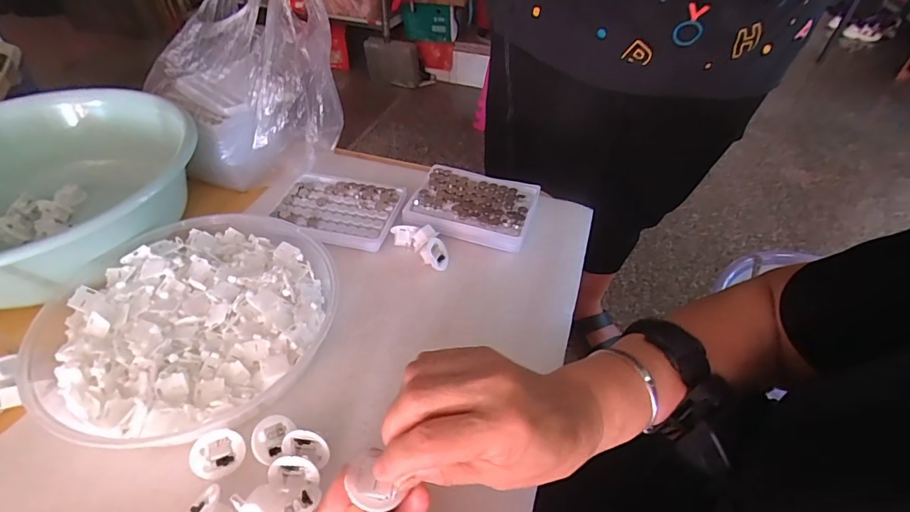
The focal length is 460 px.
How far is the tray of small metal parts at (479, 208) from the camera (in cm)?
50.5
